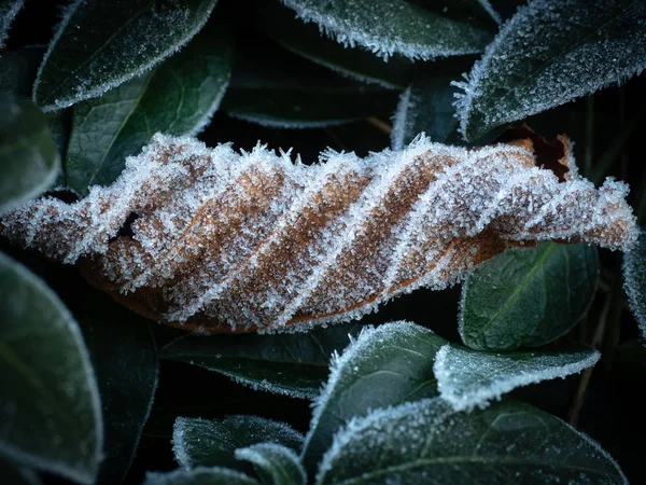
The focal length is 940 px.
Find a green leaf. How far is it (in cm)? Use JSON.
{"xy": [266, 357], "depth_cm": 13.3}
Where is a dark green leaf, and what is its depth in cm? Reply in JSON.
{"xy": [465, 447], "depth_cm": 11.4}
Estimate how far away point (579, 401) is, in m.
0.15
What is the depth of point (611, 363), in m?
0.15
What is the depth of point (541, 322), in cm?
13.6
